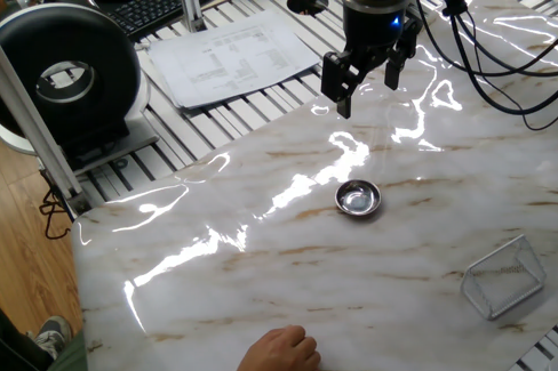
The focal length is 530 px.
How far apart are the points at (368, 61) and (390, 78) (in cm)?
9.9
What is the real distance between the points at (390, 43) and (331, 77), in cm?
9.0
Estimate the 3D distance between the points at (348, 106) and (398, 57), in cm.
9.3
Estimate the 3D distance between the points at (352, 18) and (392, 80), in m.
0.151
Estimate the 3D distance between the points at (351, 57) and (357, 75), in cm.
2.6
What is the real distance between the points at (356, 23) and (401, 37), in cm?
11.4
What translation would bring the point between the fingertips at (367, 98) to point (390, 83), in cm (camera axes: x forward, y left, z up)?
1.4, -3.3, 2.4
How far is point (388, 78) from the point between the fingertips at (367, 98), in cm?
4.5
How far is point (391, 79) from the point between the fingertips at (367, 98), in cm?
4.5
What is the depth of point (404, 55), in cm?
72.7
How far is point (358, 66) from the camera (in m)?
0.672
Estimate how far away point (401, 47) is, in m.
0.734
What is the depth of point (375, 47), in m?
0.667
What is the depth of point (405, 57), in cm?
73.2
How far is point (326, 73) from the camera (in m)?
0.660
